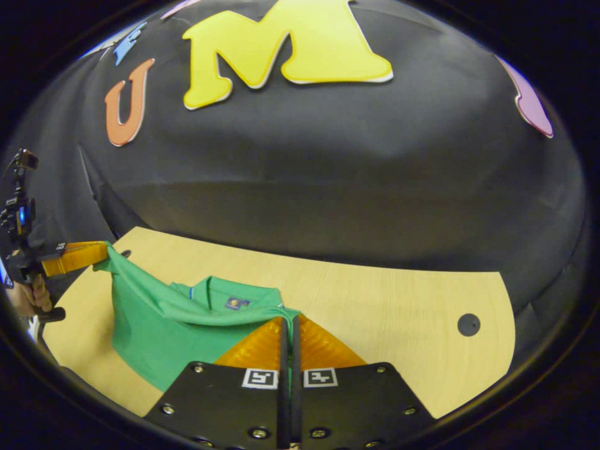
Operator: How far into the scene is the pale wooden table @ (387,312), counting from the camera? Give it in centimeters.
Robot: I'd estimate 26.2 centimeters.
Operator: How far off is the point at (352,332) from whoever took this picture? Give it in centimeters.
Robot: Around 24.0 centimeters.
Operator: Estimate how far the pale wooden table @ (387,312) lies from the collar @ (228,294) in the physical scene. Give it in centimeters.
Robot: They're about 27.0 centimeters apart.
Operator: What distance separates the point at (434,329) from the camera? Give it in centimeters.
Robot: It's about 21.4 centimeters away.
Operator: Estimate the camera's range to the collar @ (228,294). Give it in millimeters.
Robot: 317 millimeters, roughly.
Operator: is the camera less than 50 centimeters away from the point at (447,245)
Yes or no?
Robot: Yes
